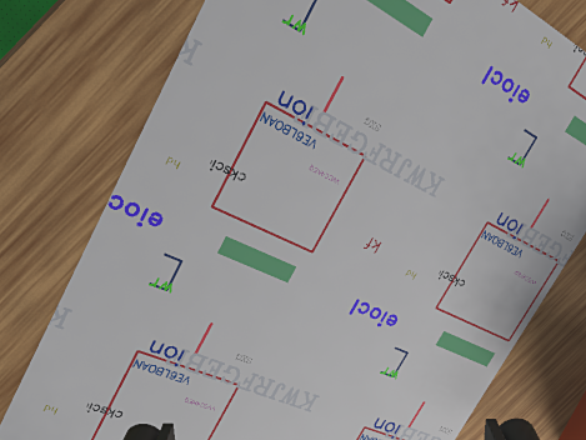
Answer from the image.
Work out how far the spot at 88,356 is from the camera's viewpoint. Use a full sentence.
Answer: The depth of the spot at 88,356 is 9.5in.
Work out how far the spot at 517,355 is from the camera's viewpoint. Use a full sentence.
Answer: The depth of the spot at 517,355 is 11.4in.
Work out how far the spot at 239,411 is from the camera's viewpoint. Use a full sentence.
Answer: The depth of the spot at 239,411 is 10.4in.
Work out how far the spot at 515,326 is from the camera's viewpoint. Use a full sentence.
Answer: The depth of the spot at 515,326 is 11.2in.
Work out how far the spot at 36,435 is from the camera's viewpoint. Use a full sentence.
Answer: The depth of the spot at 36,435 is 9.8in.
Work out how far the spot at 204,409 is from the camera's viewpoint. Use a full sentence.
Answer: The depth of the spot at 204,409 is 10.3in.
